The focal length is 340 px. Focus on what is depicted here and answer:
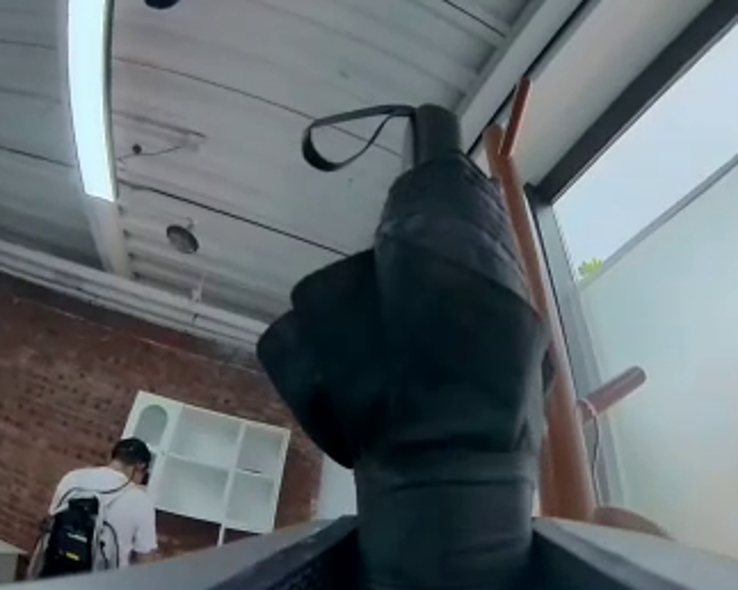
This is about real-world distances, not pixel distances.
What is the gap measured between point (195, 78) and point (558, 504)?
6.723 ft

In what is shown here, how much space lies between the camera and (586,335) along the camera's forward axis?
881 millimetres

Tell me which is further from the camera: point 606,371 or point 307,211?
point 307,211

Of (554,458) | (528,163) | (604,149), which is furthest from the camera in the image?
(528,163)

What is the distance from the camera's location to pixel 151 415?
196.2cm

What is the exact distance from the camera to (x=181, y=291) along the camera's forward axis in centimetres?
283.8

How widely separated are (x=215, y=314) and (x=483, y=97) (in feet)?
6.672

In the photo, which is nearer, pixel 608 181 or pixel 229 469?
pixel 608 181

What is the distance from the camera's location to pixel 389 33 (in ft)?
4.245

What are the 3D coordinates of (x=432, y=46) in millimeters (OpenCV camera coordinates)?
(222, -1046, 1302)

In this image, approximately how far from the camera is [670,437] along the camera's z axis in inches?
21.32

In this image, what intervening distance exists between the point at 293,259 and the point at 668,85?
220.7 centimetres

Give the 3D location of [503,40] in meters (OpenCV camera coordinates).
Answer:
(0.487, -1.052, 1.189)

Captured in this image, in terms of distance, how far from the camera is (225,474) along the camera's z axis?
1920mm

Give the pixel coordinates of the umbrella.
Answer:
(428,371)

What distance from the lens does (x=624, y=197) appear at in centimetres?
94.3

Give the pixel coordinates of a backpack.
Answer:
[97,511]

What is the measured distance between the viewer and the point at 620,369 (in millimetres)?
743

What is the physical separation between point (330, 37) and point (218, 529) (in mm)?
2583
